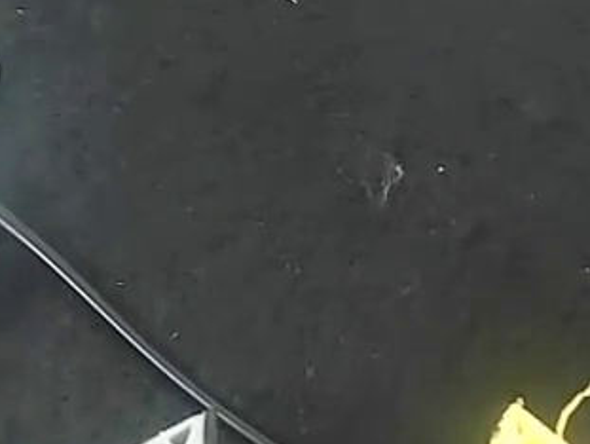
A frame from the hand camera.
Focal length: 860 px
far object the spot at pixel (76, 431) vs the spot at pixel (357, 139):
spot at pixel (357, 139)
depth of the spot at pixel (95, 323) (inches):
8
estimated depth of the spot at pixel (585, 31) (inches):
10
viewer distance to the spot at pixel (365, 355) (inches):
8
